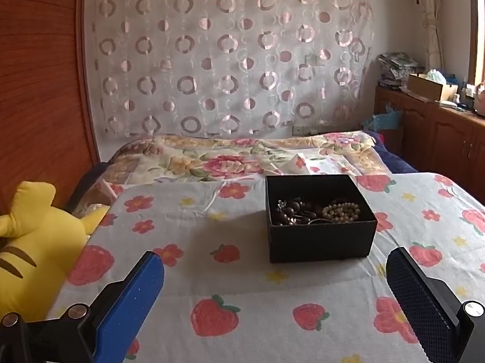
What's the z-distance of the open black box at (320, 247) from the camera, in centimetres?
Approximately 31.5 cm.
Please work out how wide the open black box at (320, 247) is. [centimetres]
roughly 14.0 cm
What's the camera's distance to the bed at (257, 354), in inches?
Somewhere near 8.3 in.
